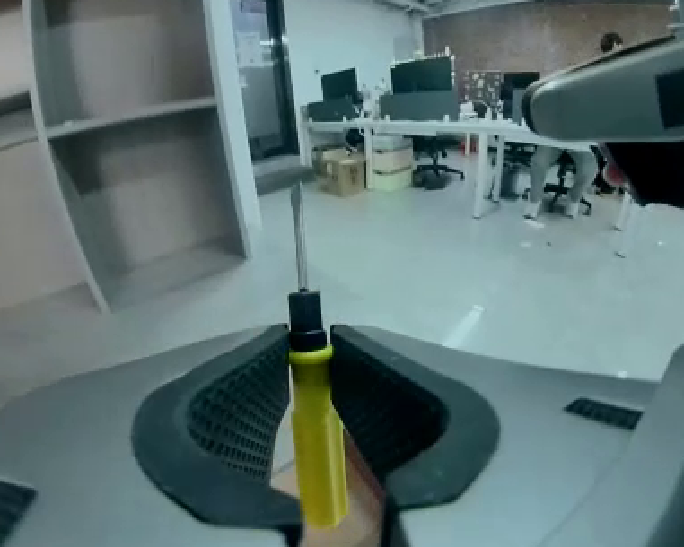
The distance between the lens and the spot at pixel <517, 130> is 1.61 meters.
Measured from the camera, the spot at pixel <342, 13> is 2.92 meters away.
Given the spot at pixel <422, 259> and the spot at pixel <451, 169>, the farther one from the lens is the spot at pixel <451, 169>.
